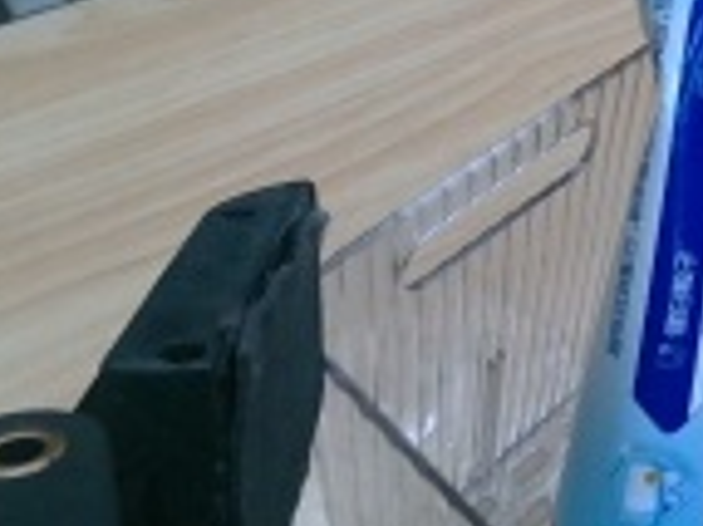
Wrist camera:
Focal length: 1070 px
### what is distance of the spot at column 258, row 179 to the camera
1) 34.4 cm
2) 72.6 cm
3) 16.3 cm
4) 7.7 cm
1)

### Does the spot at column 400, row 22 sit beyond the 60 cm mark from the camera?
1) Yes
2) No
2)

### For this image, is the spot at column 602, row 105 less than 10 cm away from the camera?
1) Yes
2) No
2)

